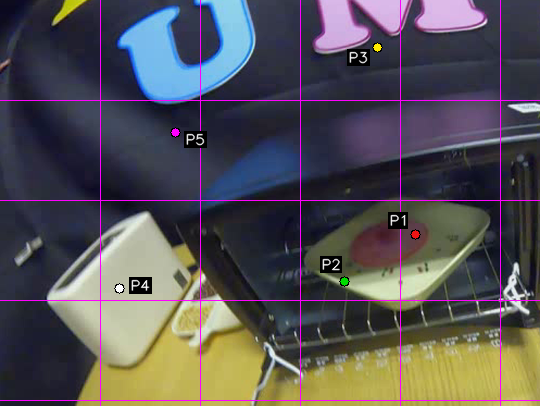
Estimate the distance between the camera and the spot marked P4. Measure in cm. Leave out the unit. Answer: 45.0
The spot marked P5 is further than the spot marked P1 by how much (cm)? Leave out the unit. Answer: 47.4
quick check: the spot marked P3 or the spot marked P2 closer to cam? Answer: spot marked P2
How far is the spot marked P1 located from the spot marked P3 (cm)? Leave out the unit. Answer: 52.4
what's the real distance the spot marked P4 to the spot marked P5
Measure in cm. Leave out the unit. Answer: 43.2
